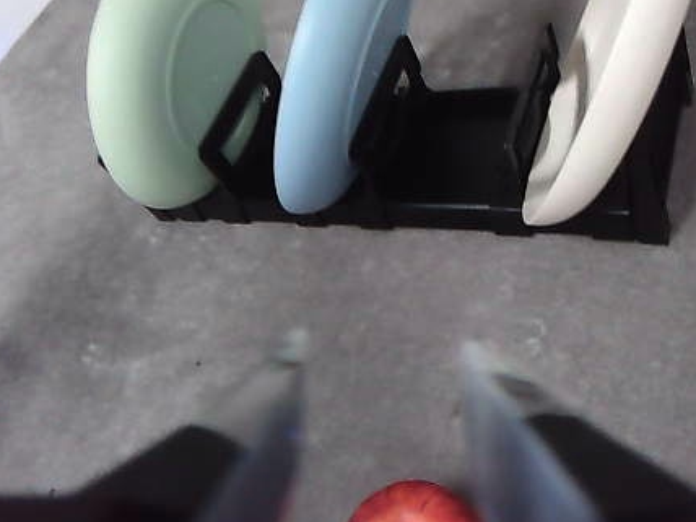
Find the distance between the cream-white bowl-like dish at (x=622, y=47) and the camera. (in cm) Close to 28.1 centimeters.
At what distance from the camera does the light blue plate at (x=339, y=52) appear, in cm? About 37.0 centimeters.
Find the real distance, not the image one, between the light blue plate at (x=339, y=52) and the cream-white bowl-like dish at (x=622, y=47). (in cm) Somewhere around 14.5 centimeters.
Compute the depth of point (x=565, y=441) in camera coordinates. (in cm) It's about 9.4 centimeters away.
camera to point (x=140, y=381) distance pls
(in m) It's roughly 0.521 meters from the lens.
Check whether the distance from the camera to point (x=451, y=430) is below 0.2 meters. no
